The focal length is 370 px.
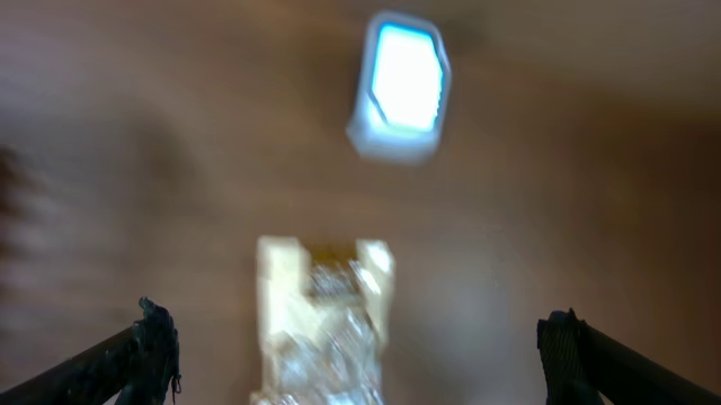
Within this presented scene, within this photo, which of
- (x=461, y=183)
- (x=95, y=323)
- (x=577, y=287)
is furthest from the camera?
(x=577, y=287)

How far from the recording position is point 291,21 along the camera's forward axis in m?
0.43

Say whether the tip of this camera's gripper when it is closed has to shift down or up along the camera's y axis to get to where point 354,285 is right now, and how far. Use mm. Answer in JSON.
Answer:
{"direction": "down", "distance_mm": 63}

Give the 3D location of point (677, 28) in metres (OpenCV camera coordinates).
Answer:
(0.390, -0.215, 0.447)

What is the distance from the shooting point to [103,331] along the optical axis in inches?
13.80

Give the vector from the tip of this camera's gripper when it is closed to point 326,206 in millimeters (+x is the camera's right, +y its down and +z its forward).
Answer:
(-40, -30, 333)

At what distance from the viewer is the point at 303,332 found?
409 millimetres

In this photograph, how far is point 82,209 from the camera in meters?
0.35

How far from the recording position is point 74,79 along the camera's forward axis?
358 millimetres

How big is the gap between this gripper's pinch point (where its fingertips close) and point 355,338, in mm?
356

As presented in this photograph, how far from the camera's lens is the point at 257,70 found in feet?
1.36

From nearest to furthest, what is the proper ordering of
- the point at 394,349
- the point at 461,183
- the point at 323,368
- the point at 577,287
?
the point at 323,368 → the point at 394,349 → the point at 461,183 → the point at 577,287

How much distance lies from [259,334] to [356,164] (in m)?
0.22

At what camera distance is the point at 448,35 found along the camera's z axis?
1.631 feet

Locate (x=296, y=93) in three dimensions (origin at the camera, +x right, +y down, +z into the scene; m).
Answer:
(-0.075, -0.128, 0.426)

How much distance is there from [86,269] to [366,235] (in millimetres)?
289

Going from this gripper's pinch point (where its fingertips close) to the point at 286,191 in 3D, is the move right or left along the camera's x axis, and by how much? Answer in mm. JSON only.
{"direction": "left", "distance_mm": 84}

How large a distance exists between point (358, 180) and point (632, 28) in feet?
1.30

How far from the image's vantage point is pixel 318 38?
0.44 metres

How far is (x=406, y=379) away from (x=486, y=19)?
0.47 meters

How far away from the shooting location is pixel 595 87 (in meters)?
0.58

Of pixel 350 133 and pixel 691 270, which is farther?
pixel 691 270

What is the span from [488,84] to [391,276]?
0.981 ft

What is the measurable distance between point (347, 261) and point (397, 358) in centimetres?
13.4

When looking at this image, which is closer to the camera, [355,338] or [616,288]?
[355,338]

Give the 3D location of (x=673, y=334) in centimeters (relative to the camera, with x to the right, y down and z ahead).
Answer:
(51.2, 21.6, 59.4)

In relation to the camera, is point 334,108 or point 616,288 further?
point 616,288
